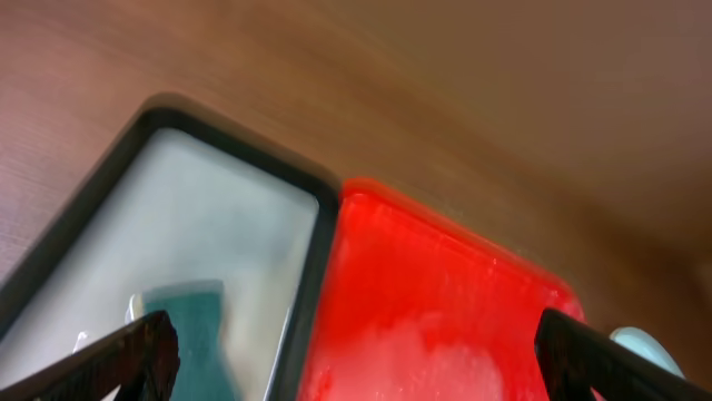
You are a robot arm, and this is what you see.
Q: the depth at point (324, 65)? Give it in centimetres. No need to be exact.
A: It's 49 centimetres away.
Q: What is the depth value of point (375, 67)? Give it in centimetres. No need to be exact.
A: I'd estimate 55 centimetres.
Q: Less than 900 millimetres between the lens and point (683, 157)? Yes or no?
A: Yes
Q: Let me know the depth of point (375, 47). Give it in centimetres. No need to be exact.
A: I'd estimate 56 centimetres.
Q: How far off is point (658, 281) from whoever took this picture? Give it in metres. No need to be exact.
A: Somewhere near 0.71 metres.
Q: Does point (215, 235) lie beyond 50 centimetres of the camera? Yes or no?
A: No
